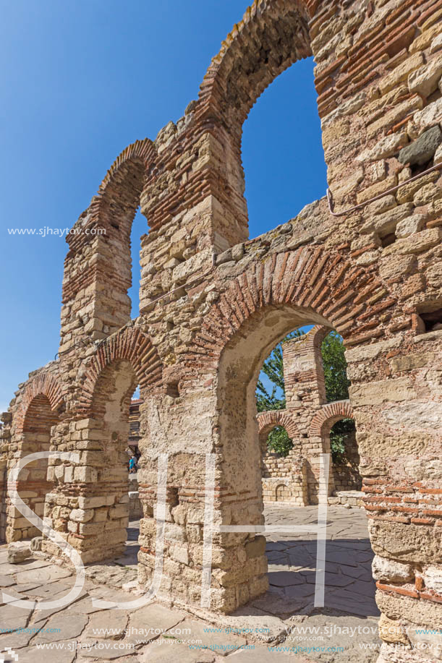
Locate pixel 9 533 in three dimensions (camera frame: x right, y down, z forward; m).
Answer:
(-3.87, 3.68, 6.86)

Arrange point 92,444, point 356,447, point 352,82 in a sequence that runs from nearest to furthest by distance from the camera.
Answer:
point 352,82, point 92,444, point 356,447

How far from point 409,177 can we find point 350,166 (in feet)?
1.85

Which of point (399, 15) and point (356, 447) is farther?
point (356, 447)

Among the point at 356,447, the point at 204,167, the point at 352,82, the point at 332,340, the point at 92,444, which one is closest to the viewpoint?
the point at 352,82

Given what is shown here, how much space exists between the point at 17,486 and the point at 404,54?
8.32 meters

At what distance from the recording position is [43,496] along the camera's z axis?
7.18 metres

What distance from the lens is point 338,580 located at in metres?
4.07

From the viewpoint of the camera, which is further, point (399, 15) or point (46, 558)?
point (46, 558)

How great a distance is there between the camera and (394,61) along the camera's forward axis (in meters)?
3.10

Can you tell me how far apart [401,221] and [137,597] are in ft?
13.9

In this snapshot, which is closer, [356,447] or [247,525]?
[247,525]

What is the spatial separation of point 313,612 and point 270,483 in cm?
943

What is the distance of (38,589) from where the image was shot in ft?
14.0

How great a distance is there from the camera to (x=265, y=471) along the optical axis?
13367 millimetres

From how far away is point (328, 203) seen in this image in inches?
127

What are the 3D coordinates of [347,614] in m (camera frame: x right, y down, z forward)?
(1.06, 2.37, 3.14)

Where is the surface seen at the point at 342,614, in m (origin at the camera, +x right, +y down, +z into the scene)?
(1.02, 2.37, 3.15)

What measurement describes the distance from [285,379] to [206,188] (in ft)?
30.4

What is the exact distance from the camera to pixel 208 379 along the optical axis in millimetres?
3738

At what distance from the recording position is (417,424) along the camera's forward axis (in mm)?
2383

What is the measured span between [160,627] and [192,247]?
377cm

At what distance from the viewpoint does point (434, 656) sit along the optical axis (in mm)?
2078
